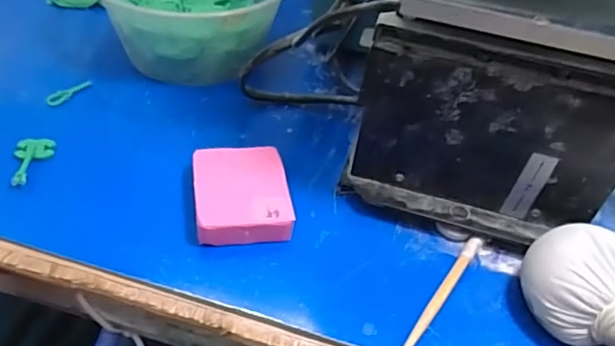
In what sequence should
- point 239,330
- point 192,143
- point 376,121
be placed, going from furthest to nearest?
point 192,143 > point 376,121 > point 239,330

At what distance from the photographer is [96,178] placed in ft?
1.140

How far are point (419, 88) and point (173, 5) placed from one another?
25.6cm

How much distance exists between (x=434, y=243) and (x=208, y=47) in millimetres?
224

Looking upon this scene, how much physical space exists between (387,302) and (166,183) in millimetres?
165

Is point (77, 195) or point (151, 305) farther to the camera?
point (77, 195)

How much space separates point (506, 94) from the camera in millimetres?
283

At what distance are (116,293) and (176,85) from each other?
0.663ft

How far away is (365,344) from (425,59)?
0.508ft

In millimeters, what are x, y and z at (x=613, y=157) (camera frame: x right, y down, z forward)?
(164, -8, 291)

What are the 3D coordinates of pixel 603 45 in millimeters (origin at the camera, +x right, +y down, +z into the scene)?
(134, -58, 247)

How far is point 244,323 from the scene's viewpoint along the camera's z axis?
0.928 ft

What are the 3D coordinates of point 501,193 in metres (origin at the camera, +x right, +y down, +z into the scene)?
(0.120, 0.012, 0.331)

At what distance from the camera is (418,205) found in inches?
13.40

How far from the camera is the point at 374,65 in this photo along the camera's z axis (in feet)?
0.964

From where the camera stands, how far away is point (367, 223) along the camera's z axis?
347mm

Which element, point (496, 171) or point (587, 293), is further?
point (496, 171)

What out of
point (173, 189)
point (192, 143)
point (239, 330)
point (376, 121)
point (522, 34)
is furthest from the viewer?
point (192, 143)

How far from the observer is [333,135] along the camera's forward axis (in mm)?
410

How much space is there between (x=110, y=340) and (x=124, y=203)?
87 mm

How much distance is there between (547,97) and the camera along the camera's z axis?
0.916ft

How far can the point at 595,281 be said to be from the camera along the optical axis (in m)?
0.273

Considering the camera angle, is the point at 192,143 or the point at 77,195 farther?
the point at 192,143
